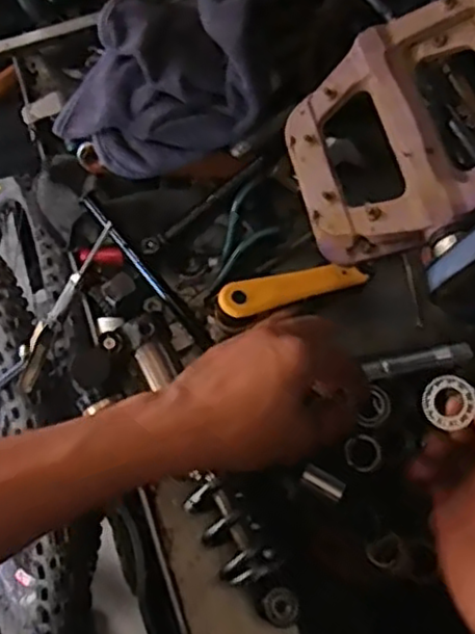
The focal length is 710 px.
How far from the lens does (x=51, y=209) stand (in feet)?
1.91

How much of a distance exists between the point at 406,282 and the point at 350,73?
0.34 m

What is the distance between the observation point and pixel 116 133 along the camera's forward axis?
0.56m

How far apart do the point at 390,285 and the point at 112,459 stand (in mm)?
315

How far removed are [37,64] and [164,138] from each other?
230 millimetres

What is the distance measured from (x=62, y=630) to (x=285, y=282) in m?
0.46

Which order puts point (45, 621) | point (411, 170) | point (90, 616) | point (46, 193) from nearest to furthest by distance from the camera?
point (411, 170)
point (46, 193)
point (45, 621)
point (90, 616)

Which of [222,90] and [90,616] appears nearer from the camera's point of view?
[222,90]

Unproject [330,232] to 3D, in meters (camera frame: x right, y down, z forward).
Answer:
(0.038, -0.036, 0.299)

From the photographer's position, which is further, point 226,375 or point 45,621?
point 45,621

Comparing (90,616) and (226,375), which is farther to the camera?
(90,616)

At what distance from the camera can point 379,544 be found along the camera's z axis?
0.55 m

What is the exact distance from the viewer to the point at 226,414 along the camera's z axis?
0.42 metres

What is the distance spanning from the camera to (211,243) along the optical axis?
0.60m

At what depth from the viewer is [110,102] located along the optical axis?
54.9 cm

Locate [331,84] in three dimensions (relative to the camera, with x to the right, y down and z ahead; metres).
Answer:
(0.041, -0.104, 0.313)

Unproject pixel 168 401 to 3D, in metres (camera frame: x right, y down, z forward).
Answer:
(-0.041, 0.049, 0.424)

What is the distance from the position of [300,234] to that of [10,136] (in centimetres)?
45.1

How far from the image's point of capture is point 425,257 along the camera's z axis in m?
0.61

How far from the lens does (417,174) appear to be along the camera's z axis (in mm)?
280

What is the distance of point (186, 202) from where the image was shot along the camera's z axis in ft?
2.00

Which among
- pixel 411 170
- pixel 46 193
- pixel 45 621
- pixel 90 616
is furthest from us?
pixel 90 616

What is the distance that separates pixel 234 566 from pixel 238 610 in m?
0.05
